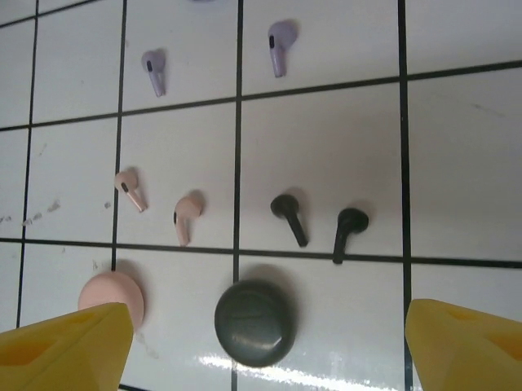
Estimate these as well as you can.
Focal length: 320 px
Prompt: Taking horizontal pixel position as a number rising toward the right, does the black earbuds near (289, 215) score higher than the pink earbuds near (186, 213)?
Response: Yes.

Prompt: If the pink earbuds near (186, 213) drifted to the right in the image and the black earbuds near (289, 215) didn't move, would the two get closer horizontally?
Response: Yes.

Prompt: Suppose the image is a map with north at the top. Is the lilac earbuds near (279, 45) north of the pink earbuds near (186, 213)?
Response: Yes.

